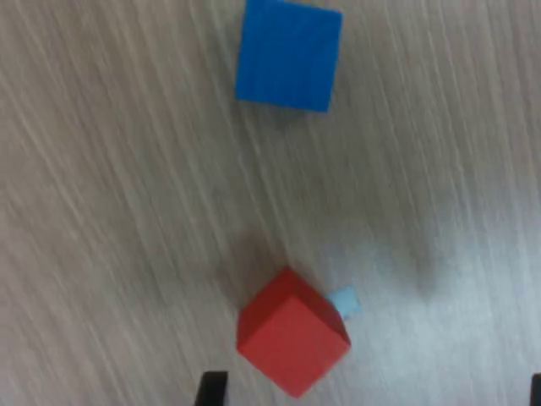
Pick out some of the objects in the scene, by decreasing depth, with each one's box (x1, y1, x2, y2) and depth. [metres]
light blue tape piece: [327, 286, 361, 320]; 0.181 m
red cube: [237, 267, 351, 398]; 0.155 m
blue cube: [236, 0, 342, 112]; 0.134 m

